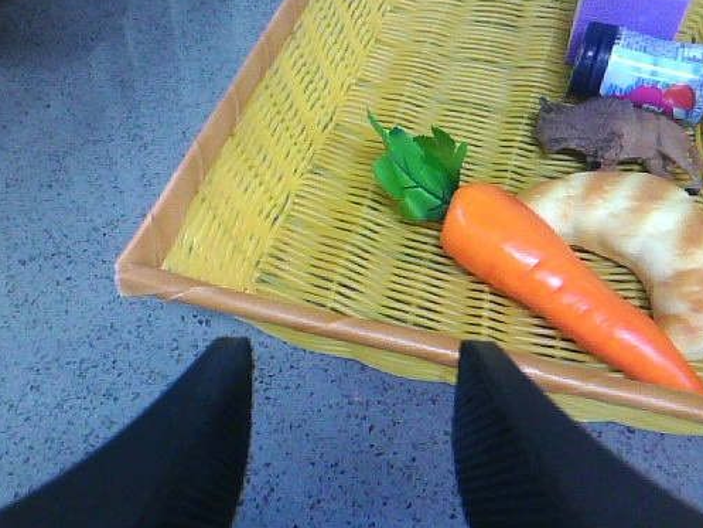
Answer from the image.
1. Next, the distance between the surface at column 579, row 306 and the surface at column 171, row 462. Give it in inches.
9.9 in.
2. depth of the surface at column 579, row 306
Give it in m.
0.299 m.
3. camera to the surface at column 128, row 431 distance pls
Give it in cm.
8.4 cm.
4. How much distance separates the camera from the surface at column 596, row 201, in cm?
33.3 cm.
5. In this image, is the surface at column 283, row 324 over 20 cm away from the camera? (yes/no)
Yes.
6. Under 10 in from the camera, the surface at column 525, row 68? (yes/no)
No.
